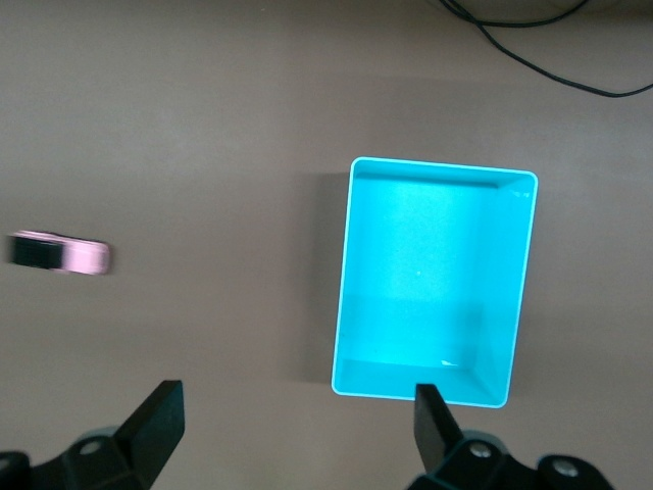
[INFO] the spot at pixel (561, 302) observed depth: 0.622 metres
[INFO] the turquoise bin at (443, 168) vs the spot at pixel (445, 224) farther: the spot at pixel (445, 224)
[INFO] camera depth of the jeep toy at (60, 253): 0.619 metres
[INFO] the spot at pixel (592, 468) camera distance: 0.096 metres
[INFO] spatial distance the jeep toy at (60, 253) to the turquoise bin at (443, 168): 0.593 metres
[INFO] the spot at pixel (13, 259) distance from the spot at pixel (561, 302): 0.874 metres
